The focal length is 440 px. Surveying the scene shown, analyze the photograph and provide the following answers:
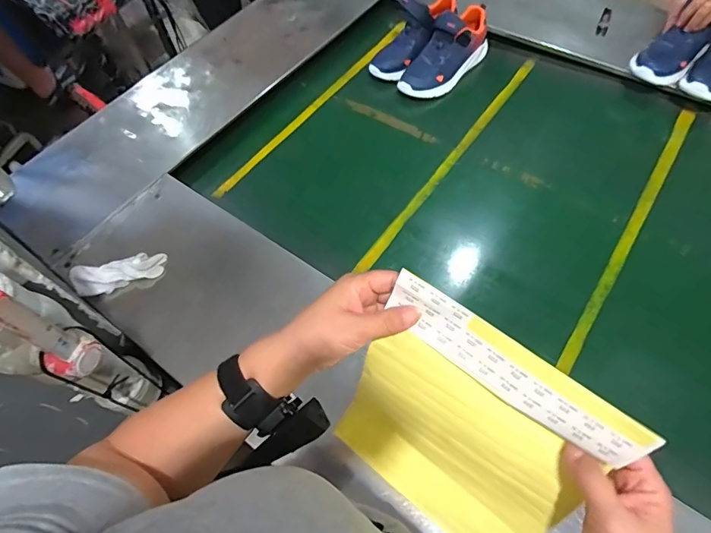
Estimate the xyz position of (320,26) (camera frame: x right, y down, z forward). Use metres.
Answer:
(-0.089, -0.617, 1.131)

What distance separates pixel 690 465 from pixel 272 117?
102.0 centimetres

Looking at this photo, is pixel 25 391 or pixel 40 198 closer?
pixel 25 391

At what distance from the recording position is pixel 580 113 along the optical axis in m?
1.105

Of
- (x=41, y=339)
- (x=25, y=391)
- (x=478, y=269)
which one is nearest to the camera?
(x=41, y=339)

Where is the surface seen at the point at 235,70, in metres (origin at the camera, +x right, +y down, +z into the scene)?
(-0.290, -0.473, 1.059)

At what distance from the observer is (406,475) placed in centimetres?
46.3

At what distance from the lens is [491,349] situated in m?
0.336

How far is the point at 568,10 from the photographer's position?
3.618ft

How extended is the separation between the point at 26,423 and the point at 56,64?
76.53 inches

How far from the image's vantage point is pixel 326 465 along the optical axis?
0.806 meters

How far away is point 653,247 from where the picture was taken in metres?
0.759

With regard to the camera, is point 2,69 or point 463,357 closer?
point 463,357

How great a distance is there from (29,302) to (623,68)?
1165mm

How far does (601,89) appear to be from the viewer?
1056 millimetres

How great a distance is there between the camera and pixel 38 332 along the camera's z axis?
1.311 feet

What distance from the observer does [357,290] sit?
36.2 cm

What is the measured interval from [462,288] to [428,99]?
19.79 inches

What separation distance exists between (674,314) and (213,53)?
1.127 meters

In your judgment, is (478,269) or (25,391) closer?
(25,391)

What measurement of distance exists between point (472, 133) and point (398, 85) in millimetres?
220

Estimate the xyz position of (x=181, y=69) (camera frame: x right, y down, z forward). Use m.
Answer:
(-0.416, -0.470, 1.047)

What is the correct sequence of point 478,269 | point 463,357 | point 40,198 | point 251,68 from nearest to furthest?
point 463,357, point 478,269, point 40,198, point 251,68
